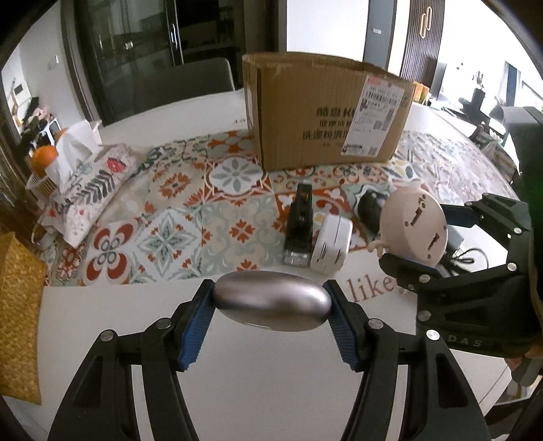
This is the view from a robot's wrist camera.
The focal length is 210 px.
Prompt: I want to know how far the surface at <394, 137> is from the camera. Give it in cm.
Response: 26.3 cm

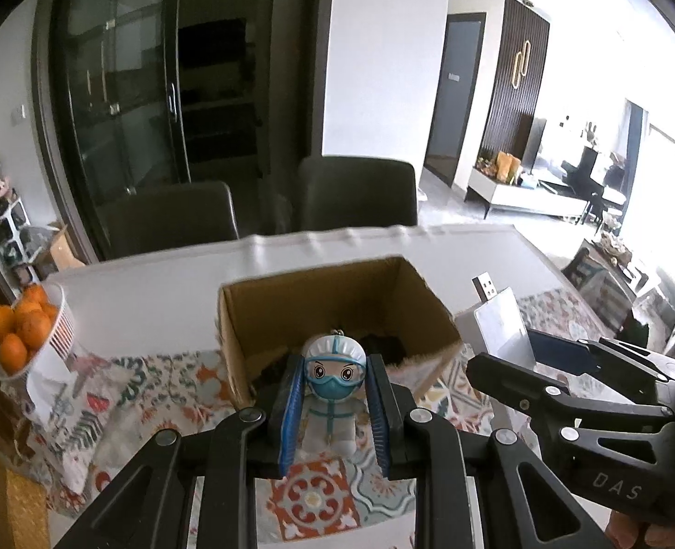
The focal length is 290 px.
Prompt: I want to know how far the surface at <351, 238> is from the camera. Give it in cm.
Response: 66.5 cm

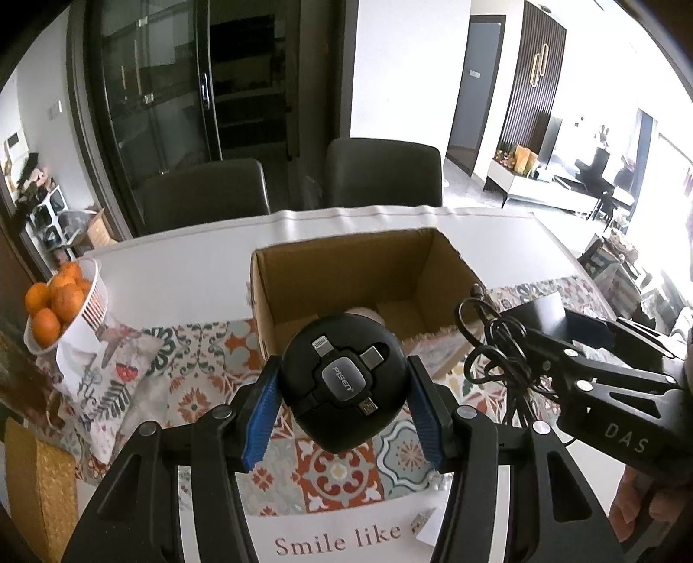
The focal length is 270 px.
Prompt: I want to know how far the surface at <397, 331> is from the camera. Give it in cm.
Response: 39.1 cm

